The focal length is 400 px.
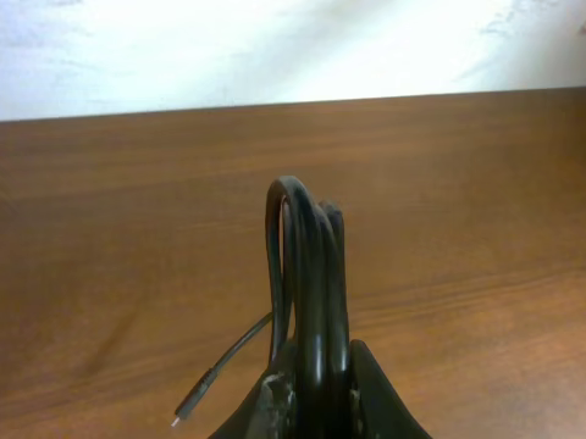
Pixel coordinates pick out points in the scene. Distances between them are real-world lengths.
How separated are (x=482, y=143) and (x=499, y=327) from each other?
0.360 metres

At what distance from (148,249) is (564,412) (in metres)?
0.536

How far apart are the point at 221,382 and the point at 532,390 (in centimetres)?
36.1

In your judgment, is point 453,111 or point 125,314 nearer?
point 125,314

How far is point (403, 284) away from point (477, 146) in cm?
33.8

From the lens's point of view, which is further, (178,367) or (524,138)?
(524,138)

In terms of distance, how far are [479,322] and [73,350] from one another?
0.469 m

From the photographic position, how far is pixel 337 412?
0.250 ft

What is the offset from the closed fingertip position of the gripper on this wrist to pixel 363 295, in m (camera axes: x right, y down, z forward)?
(0.081, 0.063, 0.402)

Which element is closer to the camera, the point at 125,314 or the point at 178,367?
the point at 178,367

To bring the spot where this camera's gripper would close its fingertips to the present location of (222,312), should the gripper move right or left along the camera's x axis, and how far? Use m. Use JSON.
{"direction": "left", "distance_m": 0.089}

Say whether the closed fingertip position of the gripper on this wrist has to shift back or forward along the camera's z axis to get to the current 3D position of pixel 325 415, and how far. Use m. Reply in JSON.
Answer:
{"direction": "back", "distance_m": 0.019}

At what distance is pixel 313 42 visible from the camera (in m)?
0.615

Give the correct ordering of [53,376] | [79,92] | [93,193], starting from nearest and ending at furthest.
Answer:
[53,376] → [93,193] → [79,92]

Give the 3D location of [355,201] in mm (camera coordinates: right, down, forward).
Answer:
(95, -26, 585)

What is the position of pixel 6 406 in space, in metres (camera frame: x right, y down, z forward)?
(-0.268, 0.177, 0.399)

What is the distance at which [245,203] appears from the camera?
1.857ft

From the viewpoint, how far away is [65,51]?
549mm

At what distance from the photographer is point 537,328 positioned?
0.488 metres

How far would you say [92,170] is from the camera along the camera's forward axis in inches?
22.59

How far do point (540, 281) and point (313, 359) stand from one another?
576mm

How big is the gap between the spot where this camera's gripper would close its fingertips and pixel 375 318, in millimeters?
407

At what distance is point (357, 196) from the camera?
1.941 feet

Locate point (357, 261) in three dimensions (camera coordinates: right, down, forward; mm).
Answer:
(87, 56, 525)

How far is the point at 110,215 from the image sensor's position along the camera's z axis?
53.4 centimetres

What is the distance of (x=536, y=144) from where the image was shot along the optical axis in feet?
2.330

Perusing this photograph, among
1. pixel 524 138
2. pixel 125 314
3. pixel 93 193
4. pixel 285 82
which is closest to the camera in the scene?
pixel 125 314
